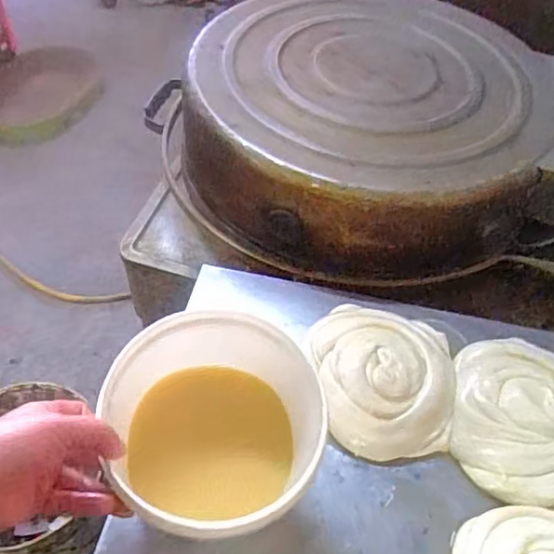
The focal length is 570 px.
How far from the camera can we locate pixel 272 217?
80.4 centimetres

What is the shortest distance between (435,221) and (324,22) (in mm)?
459

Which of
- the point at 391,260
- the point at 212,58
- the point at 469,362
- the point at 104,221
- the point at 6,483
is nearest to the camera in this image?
the point at 6,483

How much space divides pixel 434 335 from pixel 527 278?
252 mm

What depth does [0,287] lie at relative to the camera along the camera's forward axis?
1806 mm

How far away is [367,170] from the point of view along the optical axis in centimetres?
76.0

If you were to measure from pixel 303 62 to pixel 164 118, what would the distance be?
0.357 meters

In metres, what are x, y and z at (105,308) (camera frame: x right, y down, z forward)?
(-0.525, 0.097, 1.746)

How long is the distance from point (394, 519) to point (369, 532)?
31 millimetres

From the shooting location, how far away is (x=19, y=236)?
198.4cm

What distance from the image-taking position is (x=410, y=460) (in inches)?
24.68

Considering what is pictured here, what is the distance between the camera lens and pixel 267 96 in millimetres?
849

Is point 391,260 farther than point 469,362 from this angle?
Yes

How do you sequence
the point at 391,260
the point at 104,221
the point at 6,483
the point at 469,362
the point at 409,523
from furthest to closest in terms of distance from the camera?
the point at 104,221
the point at 391,260
the point at 469,362
the point at 409,523
the point at 6,483

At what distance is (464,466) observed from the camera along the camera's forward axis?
2.031 ft

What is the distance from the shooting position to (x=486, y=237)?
805mm

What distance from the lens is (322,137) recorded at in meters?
0.788

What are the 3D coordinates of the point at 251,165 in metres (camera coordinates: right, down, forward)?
(-0.034, -0.152, 0.776)

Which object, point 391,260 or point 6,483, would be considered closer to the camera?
point 6,483

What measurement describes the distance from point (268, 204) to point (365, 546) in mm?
442

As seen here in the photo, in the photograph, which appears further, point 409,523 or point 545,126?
point 545,126

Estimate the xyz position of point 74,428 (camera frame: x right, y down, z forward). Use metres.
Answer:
(-0.148, 0.111, 0.417)

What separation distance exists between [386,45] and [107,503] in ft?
2.660
